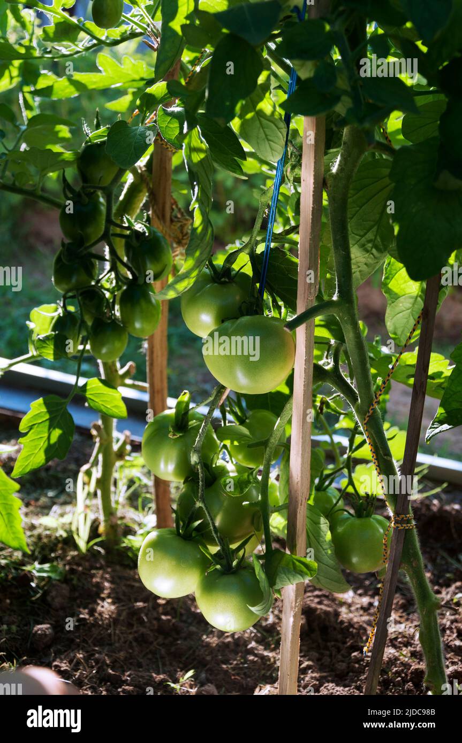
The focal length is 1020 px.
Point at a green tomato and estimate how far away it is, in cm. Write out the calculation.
Location: (250, 354)
Edge pixels: (204, 356), (295, 352)
Size in pixels = sqrt((295 - 204)^2 + (356 - 352)^2) = 91 px
Actual size ≈ 7.9 cm
Distance from the camera = focal length * actual size / size in pixels = 1020 * 7.9 / 91 = 88.5 cm
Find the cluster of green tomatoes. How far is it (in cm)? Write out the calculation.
Location: (119, 275)
Edge pixels: (91, 141), (116, 358)
Size in pixels = sqrt((116 - 91)^2 + (358 - 141)^2) = 218 px
Actual size ≈ 25.2 cm
Distance from the camera = focal length * actual size / size in pixels = 1020 * 25.2 / 218 = 117.9 cm
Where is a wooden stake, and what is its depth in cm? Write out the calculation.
Location: (301, 393)
Edge pixels: (287, 691), (314, 121)
Size in pixels = sqrt((314 - 287)^2 + (691 - 121)^2) = 571 px
Actual size ≈ 51.2 cm
Distance from the camera = focal length * actual size / size in pixels = 1020 * 51.2 / 571 = 91.5 cm
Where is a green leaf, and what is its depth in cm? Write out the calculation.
Location: (200, 216)
Edge pixels: (183, 291), (198, 131)
Size in pixels = sqrt((198 - 183)^2 + (291 - 131)^2) = 161 px
Actual size ≈ 13.0 cm
Distance from the camera = focal length * actual size / size in pixels = 1020 * 13.0 / 161 = 82.4 cm
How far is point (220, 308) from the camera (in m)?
0.943
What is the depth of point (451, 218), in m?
0.787
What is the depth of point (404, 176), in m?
0.803
